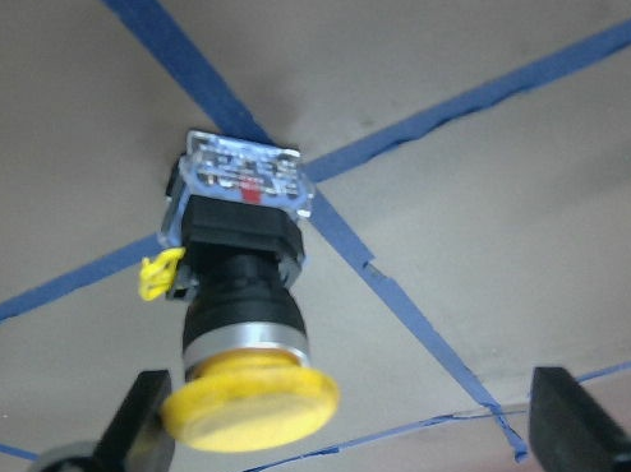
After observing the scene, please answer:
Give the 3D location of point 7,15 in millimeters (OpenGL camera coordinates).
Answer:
(-68, 48, -130)

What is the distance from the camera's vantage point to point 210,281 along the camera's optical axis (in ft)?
0.465

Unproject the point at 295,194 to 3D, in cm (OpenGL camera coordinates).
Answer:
(-0.5, 1.1, -15.9)

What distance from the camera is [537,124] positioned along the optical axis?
0.577ft

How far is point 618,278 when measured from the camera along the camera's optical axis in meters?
0.256

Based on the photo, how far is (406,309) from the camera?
0.256 metres

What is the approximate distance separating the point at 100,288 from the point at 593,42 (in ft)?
0.580

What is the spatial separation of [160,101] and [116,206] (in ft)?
0.147

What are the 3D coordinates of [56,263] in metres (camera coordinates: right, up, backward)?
(-0.088, -0.009, -0.202)

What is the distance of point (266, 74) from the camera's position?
0.150 meters

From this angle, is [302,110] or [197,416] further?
[302,110]

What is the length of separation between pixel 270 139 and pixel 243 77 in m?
0.023

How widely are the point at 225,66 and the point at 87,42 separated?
0.106ft

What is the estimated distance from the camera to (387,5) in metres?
0.139

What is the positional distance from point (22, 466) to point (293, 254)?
29.3 centimetres

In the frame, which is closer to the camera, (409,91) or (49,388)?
(409,91)

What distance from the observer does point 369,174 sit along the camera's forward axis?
0.185m

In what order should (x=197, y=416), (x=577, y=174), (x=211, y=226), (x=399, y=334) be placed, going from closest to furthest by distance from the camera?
1. (x=197, y=416)
2. (x=211, y=226)
3. (x=577, y=174)
4. (x=399, y=334)

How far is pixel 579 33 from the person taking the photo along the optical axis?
15.1 centimetres

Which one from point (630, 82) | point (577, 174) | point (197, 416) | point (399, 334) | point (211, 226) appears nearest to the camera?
point (197, 416)

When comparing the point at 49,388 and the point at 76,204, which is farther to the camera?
the point at 49,388

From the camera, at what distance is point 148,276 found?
0.160 m

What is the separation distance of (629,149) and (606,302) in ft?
0.347
